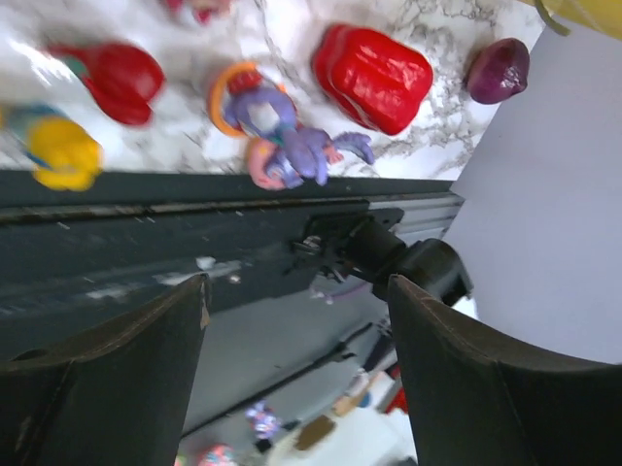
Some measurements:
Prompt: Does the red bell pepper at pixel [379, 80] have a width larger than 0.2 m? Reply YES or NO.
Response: NO

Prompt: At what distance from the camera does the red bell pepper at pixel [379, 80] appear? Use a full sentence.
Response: From where the picture was taken, the red bell pepper at pixel [379, 80] is about 0.276 m away.

